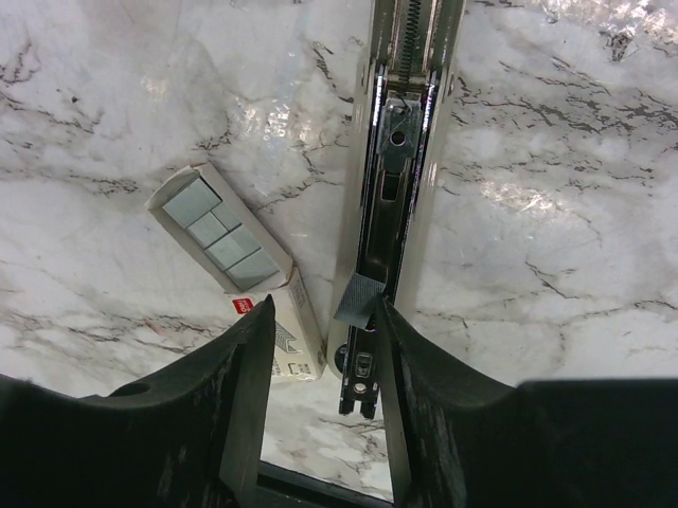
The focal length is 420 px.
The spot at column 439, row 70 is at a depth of 11.8 centimeters.
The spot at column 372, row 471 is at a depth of 25.8 centimeters.
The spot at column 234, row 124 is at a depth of 15.5 centimeters.
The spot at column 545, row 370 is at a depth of 19.3 centimeters.
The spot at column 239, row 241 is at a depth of 17.5 centimeters.
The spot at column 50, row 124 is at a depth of 16.7 centimeters.
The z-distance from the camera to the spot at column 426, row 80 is 11.9 centimeters.
